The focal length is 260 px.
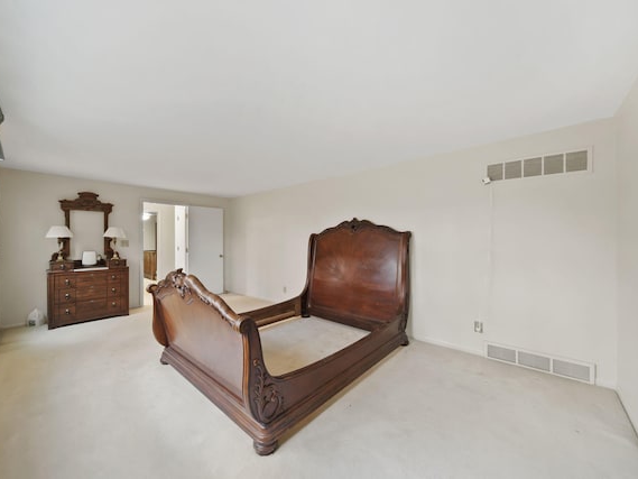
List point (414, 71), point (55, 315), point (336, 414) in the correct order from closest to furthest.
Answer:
1. point (414, 71)
2. point (336, 414)
3. point (55, 315)

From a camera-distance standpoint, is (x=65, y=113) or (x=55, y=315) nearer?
(x=65, y=113)

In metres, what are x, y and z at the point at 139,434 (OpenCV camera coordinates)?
(-1.09, 1.18, 1.54)

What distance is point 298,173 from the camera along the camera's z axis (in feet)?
12.3

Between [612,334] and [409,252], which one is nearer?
[612,334]

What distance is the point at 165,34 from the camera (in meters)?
1.17

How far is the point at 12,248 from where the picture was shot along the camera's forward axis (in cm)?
330

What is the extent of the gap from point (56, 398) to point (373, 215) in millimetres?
3512

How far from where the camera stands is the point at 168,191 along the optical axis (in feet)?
15.7

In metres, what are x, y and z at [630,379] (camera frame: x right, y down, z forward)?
(2.08, 0.94, 1.84)

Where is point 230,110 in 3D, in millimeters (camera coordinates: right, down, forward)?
(-655, -945, 1885)

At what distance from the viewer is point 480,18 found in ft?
3.82

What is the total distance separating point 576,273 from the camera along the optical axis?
7.63 feet

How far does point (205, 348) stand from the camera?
6.09ft

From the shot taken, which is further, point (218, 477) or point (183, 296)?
point (183, 296)

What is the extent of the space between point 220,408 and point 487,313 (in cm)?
260

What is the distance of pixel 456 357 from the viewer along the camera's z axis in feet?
8.91

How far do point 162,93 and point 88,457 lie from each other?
2154 mm

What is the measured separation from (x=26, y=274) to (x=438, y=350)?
536 cm

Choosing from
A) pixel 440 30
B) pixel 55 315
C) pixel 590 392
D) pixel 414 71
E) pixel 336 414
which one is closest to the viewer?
pixel 440 30

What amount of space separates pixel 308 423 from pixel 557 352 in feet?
7.49

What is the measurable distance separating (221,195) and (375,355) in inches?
177

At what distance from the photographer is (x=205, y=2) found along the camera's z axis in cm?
103
